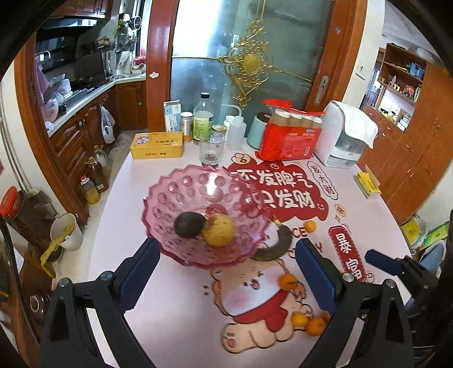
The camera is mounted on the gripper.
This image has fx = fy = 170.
Measured point to point, the white appliance at (x=345, y=136) and the yellow tin at (x=157, y=145) are 72.9 centimeters apart.
Between the yellow box at (x=368, y=184) and the blackened banana at (x=279, y=243), the distance is 58.4 centimeters.
A string stretched from the yellow speckled fruit at (x=219, y=229) to the dark avocado at (x=188, y=224) would measure 6.4 centimeters.
The width across the yellow speckled fruit at (x=219, y=229) works out to 6.5 centimeters.
